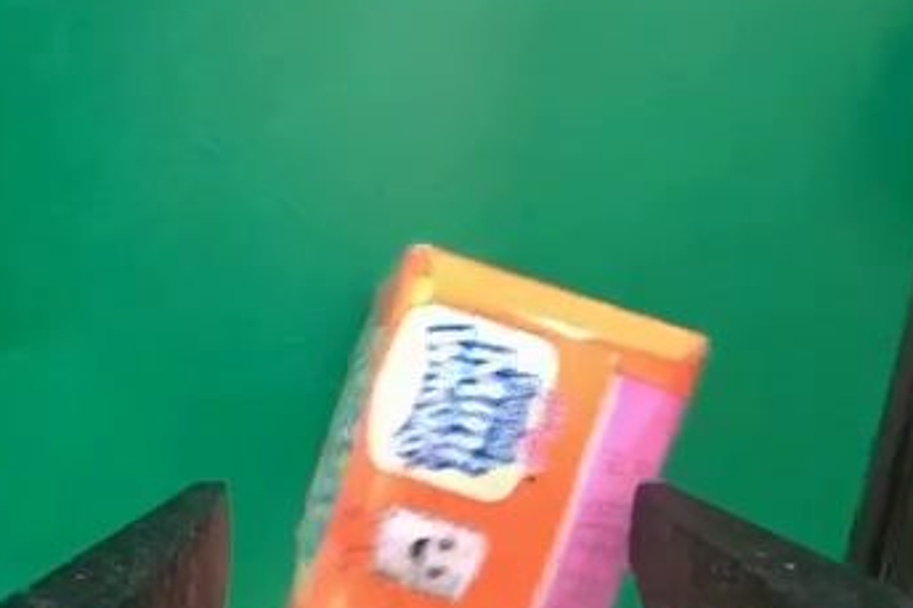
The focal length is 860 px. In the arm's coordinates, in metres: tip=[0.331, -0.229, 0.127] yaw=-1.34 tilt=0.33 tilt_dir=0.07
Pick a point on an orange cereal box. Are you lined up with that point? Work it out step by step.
Orange cereal box: pixel (481, 534)
Spot straight below the gripper: (434, 519)
Error right in the image ≈ 0.006 m
Error up in the image ≈ -0.001 m
Image right, in the arm's axes = (cos(yaw), sin(yaw)) = (cos(-1.34), sin(-1.34)) = (0.229, -0.973)
Image up, in the arm's axes = (-sin(yaw), cos(yaw)) = (0.973, 0.229)
Move = error right · image right + error up · image up = 0.006 · (0.229, -0.973) + (-0.001) · (0.973, 0.229) = (0.000, -0.006) m
New position = tip + move = (0.331, -0.229) + (0.000, -0.006) = (0.331, -0.235) m
Distance to move = √(0.000² + (-0.006)²) = 0.006 m
Lined up (within 0.02 m)? 0.006 < 0.02, so yes
